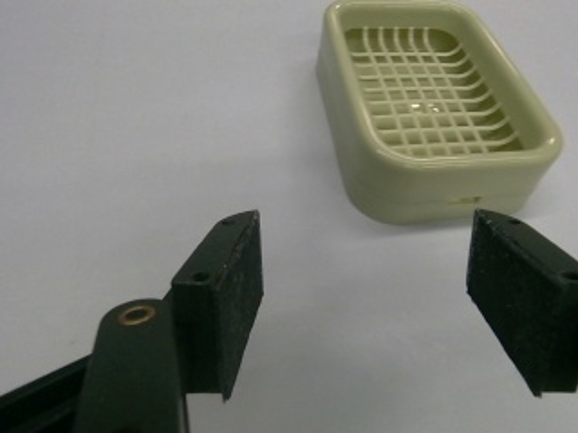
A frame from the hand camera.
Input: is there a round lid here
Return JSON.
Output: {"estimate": false}
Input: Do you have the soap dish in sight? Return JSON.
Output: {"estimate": true}
